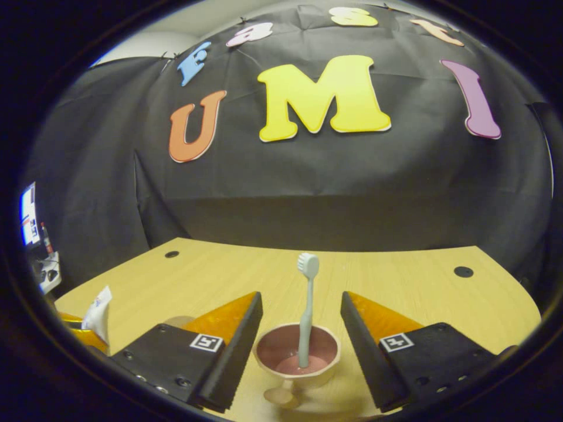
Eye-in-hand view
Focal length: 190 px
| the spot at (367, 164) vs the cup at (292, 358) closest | the cup at (292, 358) |
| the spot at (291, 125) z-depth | 46.0 centimetres |
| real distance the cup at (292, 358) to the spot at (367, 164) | 43.5 centimetres |
